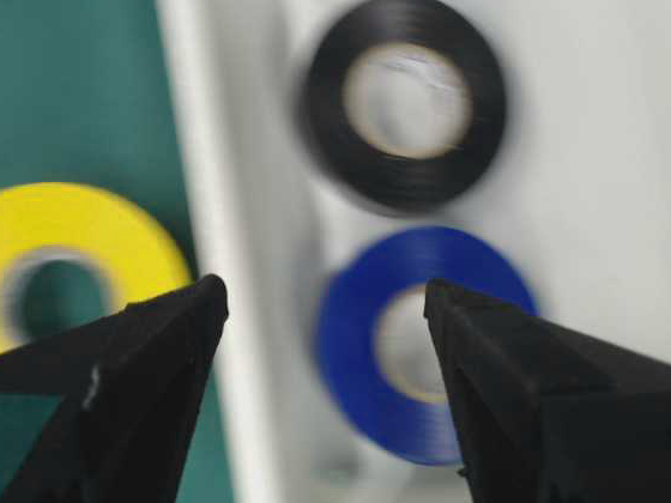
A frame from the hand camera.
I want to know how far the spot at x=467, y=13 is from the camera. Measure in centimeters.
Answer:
27.9 centimeters
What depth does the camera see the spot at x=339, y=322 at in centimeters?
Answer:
24.2 centimeters
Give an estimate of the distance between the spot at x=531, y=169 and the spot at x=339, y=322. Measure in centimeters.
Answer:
9.3 centimeters
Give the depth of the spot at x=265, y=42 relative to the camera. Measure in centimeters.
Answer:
26.7 centimeters
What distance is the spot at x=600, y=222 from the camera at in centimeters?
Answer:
27.9 centimeters
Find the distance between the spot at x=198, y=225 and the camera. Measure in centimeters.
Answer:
25.7 centimeters
